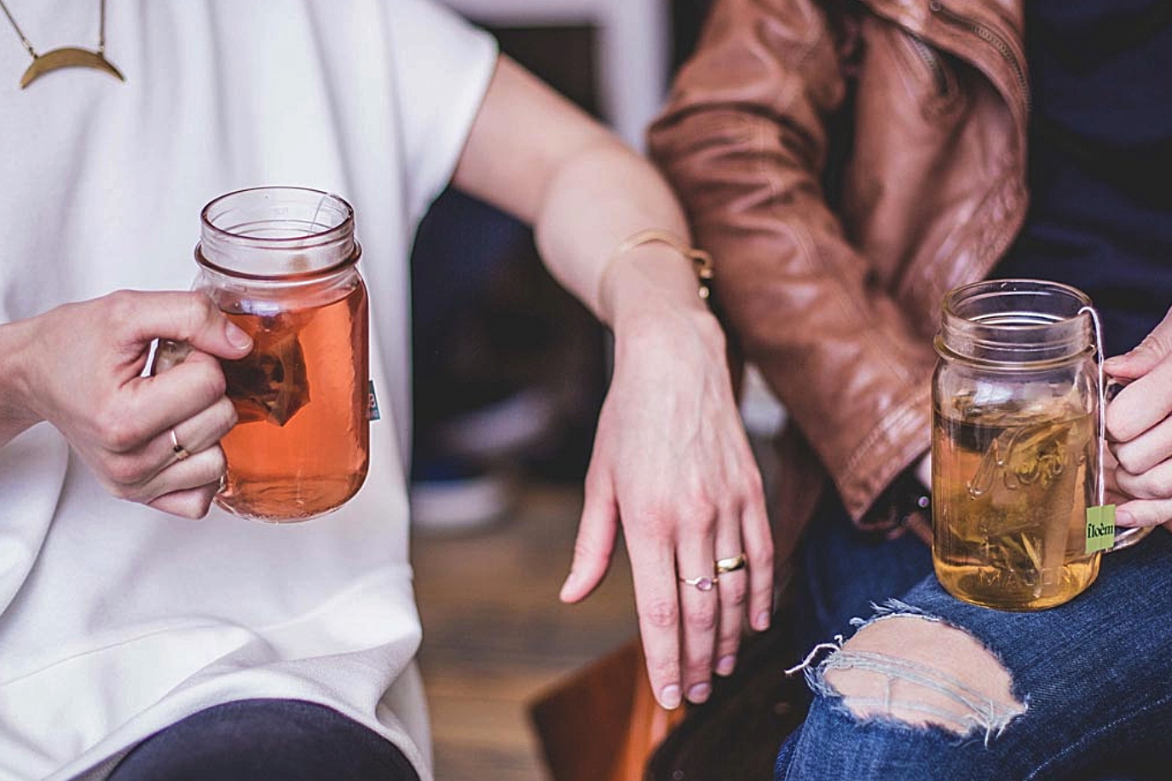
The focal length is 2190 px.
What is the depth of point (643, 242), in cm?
104.5
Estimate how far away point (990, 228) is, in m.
1.066
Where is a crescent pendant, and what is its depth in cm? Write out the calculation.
Position in the image: (67, 62)
Edge pixels: (26, 68), (114, 65)
Apparent size = √((114 - 26)² + (68 - 65)²) = 88 px
Physical size ≈ 3.8 cm
Depth = focal length × physical size / apparent size = 2190 × 3.8 / 88 = 94.6 cm
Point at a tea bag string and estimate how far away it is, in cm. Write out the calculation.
Position in the image: (1099, 402)
Edge pixels: (1096, 308), (1104, 505)
Apparent size = √((1104 - 1096)² + (505 - 308)²) = 197 px
Physical size ≈ 7.8 cm
Depth = focal length × physical size / apparent size = 2190 × 7.8 / 197 = 86.7 cm
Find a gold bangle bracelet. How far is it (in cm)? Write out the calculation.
Position in the image: (661, 240)
Edge pixels: (605, 264), (713, 256)
Apparent size = √((713 - 605)² + (264 - 256)²) = 108 px
Physical size ≈ 5.2 cm
Depth = focal length × physical size / apparent size = 2190 × 5.2 / 108 = 105.4 cm
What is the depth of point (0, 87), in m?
0.929
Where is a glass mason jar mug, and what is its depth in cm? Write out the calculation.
Position in the image: (1019, 447)
Edge pixels: (1014, 280), (1019, 610)
Apparent size = √((1019 - 1014)² + (610 - 280)²) = 330 px
Physical size ≈ 13.1 cm
Depth = focal length × physical size / apparent size = 2190 × 13.1 / 330 = 86.9 cm
